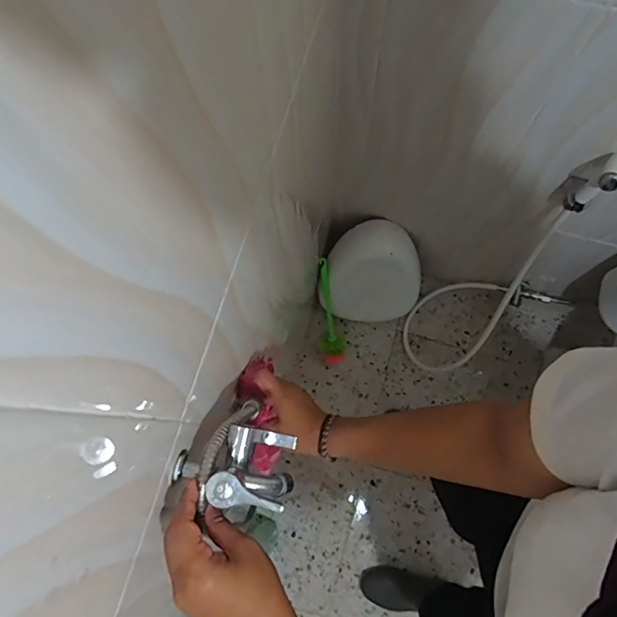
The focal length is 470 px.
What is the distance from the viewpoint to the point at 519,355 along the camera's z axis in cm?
137.9

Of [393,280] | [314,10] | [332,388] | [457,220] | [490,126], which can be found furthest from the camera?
[332,388]

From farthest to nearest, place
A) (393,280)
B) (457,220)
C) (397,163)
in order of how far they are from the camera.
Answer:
(393,280)
(457,220)
(397,163)

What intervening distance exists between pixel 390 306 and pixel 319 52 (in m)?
0.74

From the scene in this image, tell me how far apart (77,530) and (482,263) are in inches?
45.17

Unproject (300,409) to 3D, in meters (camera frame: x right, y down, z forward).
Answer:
(-0.009, 0.123, 0.577)

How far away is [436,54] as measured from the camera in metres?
0.67

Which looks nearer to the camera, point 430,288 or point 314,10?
point 314,10

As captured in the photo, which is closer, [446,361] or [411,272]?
[411,272]

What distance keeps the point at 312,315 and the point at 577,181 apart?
2.611ft

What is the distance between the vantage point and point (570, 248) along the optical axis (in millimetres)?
1128

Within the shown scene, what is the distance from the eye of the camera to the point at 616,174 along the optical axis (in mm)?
661

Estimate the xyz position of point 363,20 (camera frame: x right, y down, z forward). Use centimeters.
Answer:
(7.9, -40.8, 66.9)

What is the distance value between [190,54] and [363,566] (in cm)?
124.3

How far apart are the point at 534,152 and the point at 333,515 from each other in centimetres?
102.1

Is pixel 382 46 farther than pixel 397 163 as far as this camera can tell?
No

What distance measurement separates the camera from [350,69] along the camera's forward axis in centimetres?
75.2

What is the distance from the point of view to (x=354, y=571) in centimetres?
124.7

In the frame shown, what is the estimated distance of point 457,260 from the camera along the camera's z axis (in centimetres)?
126.4

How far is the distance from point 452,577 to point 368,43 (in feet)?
4.09

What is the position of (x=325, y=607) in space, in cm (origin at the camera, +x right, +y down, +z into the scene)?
(4.7, 78.1, 122.5)

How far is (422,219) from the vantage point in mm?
1154

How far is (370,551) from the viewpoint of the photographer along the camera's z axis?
1.26 meters
